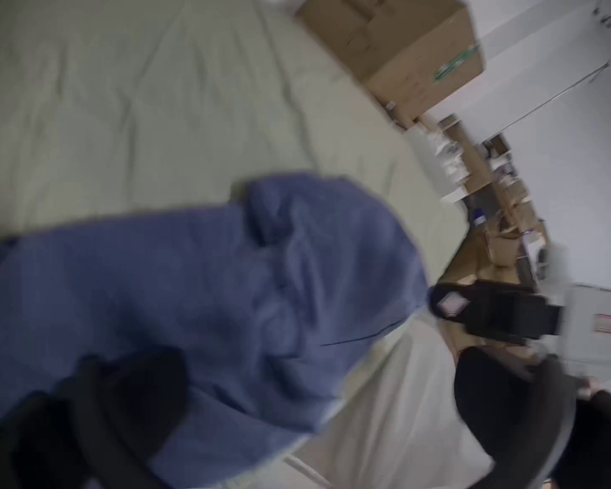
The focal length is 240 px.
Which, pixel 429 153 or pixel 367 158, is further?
pixel 429 153

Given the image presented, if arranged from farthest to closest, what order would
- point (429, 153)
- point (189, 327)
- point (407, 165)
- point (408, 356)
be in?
point (429, 153) → point (407, 165) → point (408, 356) → point (189, 327)

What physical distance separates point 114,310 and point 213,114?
198 mm

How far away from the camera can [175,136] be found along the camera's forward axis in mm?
174

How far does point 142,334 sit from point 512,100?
327.0cm

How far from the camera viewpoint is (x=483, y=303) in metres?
0.159

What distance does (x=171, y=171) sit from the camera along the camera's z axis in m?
0.161

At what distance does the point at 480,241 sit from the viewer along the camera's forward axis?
1162 millimetres

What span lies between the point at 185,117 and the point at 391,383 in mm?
338

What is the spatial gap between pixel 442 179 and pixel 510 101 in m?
2.482

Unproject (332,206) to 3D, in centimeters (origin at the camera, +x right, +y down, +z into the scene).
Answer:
(2.4, -3.4, 21.6)

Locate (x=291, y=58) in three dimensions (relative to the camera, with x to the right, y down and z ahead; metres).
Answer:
(-0.035, -0.380, 0.395)

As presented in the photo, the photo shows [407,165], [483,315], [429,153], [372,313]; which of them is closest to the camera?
[483,315]

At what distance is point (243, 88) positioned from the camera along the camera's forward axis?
0.257 m

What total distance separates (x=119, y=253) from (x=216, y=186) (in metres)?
0.092

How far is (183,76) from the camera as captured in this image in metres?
0.201

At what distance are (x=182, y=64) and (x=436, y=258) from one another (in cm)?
50.7

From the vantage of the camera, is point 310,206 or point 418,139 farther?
point 418,139

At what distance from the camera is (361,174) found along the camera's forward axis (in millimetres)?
345

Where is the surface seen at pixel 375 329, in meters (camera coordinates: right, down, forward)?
(0.063, 0.079, 0.207)

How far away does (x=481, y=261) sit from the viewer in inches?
42.71

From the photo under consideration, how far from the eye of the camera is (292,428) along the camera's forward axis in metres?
0.138

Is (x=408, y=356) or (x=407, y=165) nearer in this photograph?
(x=408, y=356)
